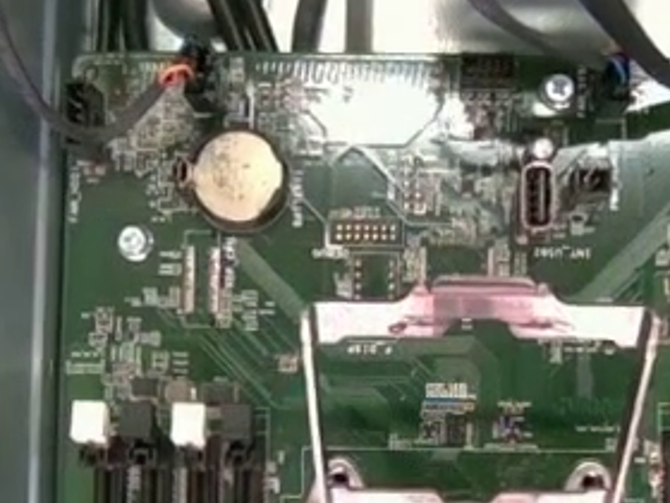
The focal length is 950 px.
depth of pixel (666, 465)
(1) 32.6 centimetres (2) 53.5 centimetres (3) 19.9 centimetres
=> 3
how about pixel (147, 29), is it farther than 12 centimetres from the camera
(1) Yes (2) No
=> 1
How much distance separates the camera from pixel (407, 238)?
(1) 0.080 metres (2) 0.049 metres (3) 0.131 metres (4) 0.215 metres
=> 4
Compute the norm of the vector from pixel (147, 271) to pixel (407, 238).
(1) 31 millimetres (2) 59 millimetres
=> 2
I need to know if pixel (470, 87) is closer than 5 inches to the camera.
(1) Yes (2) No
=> 2
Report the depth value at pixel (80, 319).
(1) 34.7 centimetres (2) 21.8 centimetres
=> 2
